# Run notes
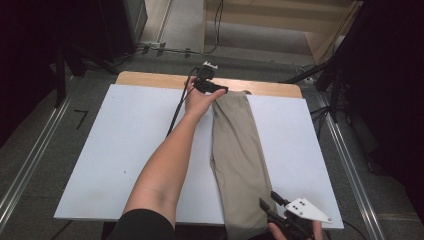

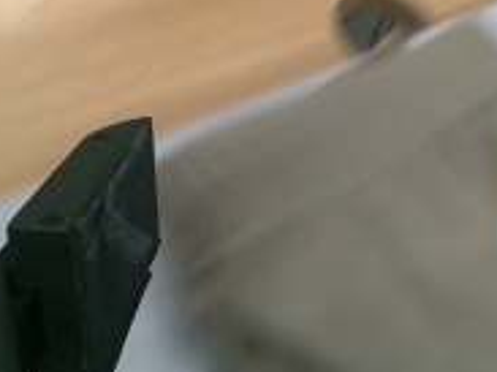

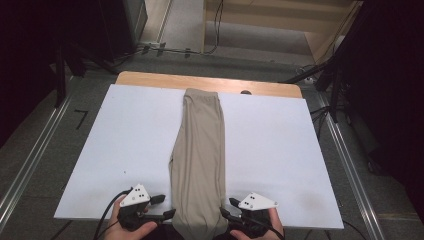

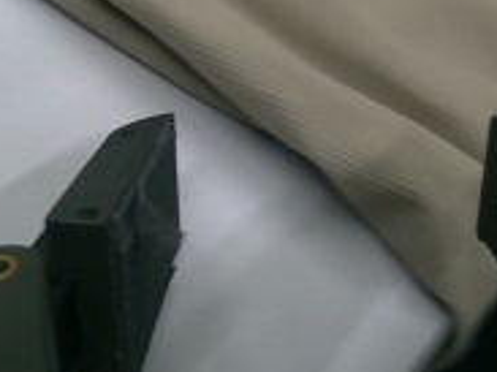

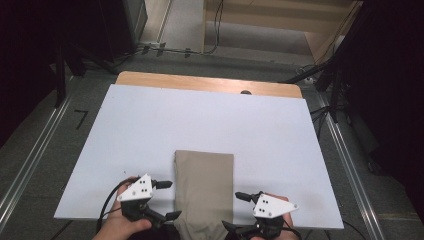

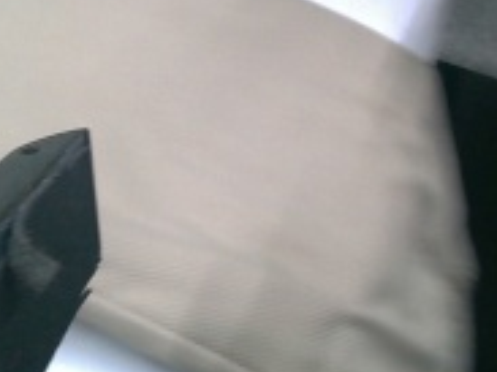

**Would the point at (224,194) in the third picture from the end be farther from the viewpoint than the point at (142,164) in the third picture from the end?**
yes

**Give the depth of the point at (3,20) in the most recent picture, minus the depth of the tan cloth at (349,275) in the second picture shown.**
50 millimeters

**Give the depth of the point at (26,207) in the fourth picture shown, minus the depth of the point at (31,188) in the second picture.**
-54 millimeters

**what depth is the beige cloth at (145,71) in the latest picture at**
214 millimeters

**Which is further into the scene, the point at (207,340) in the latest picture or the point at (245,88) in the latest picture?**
the point at (245,88) in the latest picture

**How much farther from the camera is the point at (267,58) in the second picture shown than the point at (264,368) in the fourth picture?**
92 millimeters

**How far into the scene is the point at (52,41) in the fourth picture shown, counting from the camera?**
151 millimeters

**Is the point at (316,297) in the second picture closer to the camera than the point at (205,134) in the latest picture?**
yes

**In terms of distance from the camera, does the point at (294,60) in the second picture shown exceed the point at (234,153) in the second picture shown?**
yes

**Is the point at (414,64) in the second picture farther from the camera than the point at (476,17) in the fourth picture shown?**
yes

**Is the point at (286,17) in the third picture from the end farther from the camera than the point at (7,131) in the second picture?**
no

